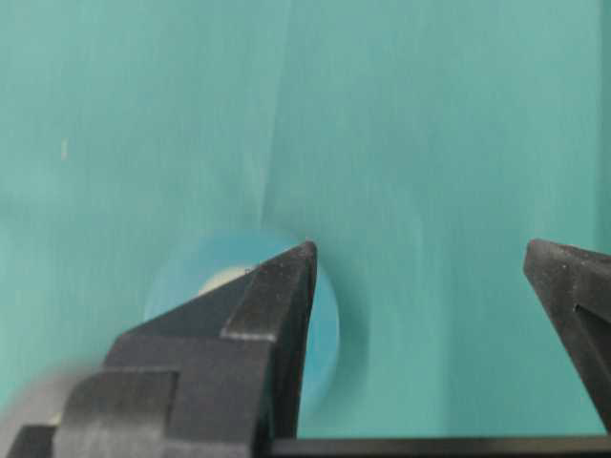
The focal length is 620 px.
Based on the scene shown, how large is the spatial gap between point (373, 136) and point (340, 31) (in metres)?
0.052

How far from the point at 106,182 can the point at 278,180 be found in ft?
0.232

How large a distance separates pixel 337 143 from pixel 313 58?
0.133ft

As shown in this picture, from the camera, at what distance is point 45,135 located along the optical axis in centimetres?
25.9

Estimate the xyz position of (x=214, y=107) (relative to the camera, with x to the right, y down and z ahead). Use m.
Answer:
(-0.037, -0.056, 0.264)

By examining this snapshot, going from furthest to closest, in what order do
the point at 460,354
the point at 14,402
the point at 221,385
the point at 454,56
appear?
the point at 454,56 → the point at 460,354 → the point at 14,402 → the point at 221,385

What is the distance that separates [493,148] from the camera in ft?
0.866

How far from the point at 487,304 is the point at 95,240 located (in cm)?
15.9

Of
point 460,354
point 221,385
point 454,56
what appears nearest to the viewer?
point 221,385

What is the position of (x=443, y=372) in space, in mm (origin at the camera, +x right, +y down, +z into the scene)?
(55, 53, 242)

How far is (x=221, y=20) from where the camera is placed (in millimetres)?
274

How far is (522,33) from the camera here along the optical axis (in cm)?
27.7

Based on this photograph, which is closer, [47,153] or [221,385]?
[221,385]

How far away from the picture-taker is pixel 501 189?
26.0 centimetres

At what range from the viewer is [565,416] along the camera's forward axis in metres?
0.239

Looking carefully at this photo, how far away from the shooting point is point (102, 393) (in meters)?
0.079

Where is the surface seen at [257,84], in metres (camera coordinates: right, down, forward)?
(-0.019, -0.066, 0.267)

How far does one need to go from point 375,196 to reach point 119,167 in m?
0.107

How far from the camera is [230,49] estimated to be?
0.271 meters

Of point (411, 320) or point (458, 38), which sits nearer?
point (411, 320)

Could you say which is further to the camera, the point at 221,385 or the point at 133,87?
the point at 133,87

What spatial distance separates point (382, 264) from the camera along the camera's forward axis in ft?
0.824

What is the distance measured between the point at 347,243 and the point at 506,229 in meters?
0.066
